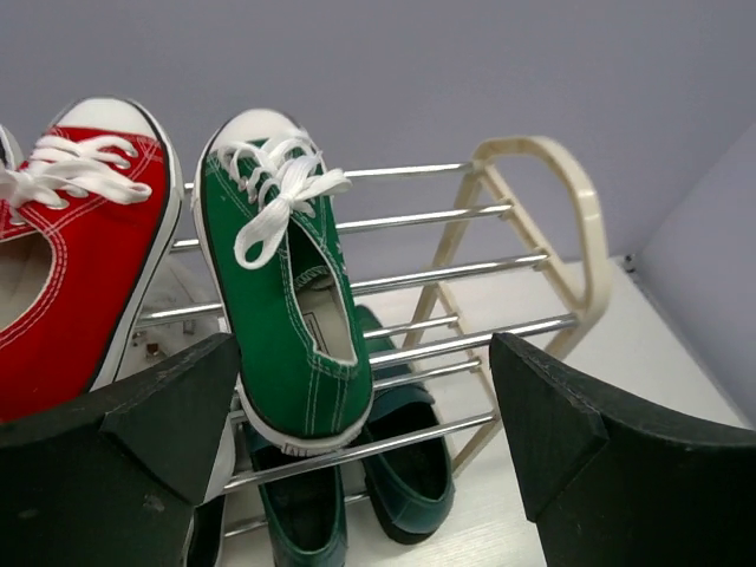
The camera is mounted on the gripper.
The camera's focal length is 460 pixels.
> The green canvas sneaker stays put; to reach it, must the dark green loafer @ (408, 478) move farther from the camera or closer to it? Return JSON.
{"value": "closer"}
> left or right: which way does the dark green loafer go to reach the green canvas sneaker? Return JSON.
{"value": "left"}
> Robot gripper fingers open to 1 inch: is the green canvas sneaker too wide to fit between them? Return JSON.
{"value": true}
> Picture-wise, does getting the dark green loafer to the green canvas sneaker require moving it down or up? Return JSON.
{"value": "up"}
